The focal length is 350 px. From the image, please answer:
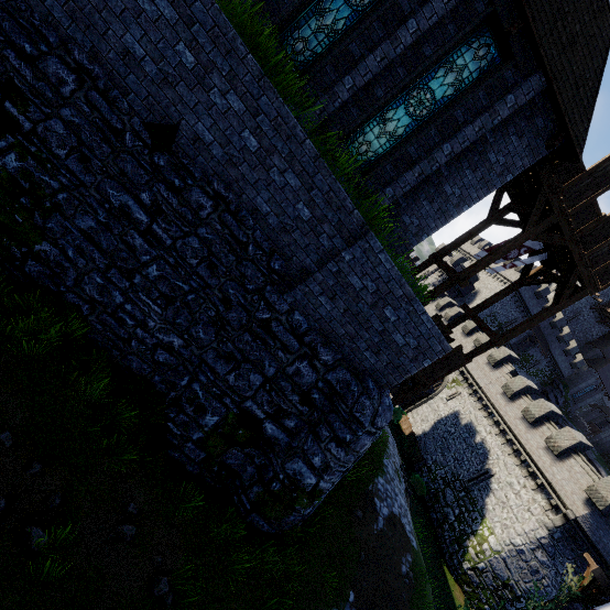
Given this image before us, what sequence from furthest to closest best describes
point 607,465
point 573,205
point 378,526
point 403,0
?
point 607,465 → point 573,205 → point 378,526 → point 403,0

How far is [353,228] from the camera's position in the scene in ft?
22.8

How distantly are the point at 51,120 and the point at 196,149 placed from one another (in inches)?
88.7

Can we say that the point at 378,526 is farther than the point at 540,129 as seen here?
Yes

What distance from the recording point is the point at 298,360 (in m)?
7.75

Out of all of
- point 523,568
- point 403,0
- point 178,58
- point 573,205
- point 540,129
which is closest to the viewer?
point 178,58

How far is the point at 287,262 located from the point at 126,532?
18.6 ft

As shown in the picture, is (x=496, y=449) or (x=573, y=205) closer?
(x=573, y=205)

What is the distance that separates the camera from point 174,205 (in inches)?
261

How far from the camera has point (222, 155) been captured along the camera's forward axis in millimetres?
6447

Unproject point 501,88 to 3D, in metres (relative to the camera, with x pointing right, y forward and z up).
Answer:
(5.39, 9.79, 5.90)

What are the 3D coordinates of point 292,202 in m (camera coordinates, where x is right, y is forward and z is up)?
(-0.23, 6.76, 1.92)

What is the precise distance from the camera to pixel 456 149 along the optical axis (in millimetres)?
10189

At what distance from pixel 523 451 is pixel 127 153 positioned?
29.1m

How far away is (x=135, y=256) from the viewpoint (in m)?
6.80

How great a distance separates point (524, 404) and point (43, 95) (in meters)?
32.0

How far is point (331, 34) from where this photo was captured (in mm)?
9552

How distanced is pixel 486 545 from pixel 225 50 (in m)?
28.4

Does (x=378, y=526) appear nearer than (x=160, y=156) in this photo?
No

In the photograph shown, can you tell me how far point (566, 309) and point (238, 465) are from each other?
65.1 meters

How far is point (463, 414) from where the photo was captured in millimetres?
30418

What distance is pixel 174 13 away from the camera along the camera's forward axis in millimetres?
5663

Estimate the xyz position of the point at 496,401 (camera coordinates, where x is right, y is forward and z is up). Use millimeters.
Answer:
(16096, 28700, -8138)
